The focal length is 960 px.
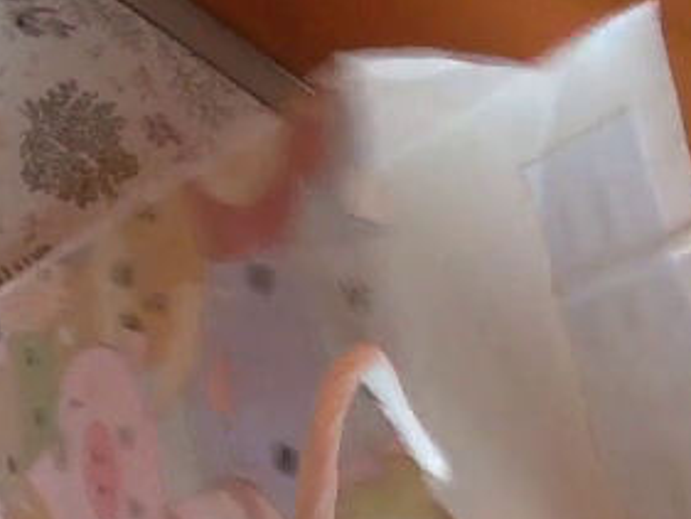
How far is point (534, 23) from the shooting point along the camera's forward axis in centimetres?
49.4

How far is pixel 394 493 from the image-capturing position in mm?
158

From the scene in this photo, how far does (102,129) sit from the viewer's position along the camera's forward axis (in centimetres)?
45.8

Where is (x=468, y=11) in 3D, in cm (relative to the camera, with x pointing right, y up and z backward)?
(6.0, 12.2, -49.7)

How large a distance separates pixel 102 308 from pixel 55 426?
0.048 metres

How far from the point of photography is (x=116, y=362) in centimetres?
23.6

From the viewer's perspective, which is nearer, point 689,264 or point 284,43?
point 689,264

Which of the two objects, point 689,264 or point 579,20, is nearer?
point 689,264

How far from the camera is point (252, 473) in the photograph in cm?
18.6

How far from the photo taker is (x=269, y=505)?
0.589ft

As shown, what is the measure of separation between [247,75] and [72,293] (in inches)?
11.30

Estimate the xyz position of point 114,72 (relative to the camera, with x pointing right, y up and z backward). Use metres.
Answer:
(-0.113, 0.090, -0.472)

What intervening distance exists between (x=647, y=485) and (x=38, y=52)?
345 millimetres

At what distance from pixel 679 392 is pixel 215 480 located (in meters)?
0.107

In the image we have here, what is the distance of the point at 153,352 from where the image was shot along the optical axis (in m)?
0.220

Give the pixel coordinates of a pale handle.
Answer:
[311,495]

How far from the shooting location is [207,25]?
20.60 inches
